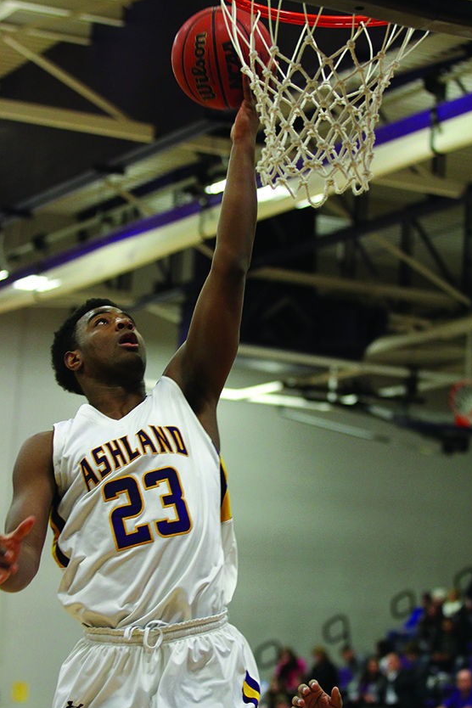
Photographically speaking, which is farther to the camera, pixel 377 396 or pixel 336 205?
pixel 377 396

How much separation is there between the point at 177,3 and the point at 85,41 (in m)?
1.45

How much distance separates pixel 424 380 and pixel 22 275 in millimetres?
6486

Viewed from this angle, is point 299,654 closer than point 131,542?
No

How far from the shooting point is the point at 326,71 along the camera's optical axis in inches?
259

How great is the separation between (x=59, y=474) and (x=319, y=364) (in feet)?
35.6

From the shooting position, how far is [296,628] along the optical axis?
16843mm

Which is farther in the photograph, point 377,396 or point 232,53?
point 377,396

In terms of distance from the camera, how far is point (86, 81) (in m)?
9.06

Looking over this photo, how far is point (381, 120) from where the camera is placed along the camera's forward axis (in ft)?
32.0

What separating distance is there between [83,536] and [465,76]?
23.8 ft

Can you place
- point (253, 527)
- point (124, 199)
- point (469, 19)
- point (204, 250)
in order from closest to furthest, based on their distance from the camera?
point (469, 19)
point (204, 250)
point (124, 199)
point (253, 527)

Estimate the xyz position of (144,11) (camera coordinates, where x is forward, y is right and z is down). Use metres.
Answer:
(8.35, -0.70, -2.64)

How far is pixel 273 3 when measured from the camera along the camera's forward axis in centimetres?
467

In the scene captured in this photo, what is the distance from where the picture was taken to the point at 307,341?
1348cm

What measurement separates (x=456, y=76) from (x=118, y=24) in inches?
108

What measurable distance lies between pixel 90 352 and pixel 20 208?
28.0ft

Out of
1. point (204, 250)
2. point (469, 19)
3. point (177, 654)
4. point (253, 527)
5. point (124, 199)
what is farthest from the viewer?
point (253, 527)

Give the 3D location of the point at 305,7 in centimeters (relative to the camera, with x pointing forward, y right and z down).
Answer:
(371, 24, -119)

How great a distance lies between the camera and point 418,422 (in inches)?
570

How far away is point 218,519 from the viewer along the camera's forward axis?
294 cm

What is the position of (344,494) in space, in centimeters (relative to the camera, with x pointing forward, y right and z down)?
(1762, 176, 229)

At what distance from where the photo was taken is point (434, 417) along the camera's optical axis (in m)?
16.3
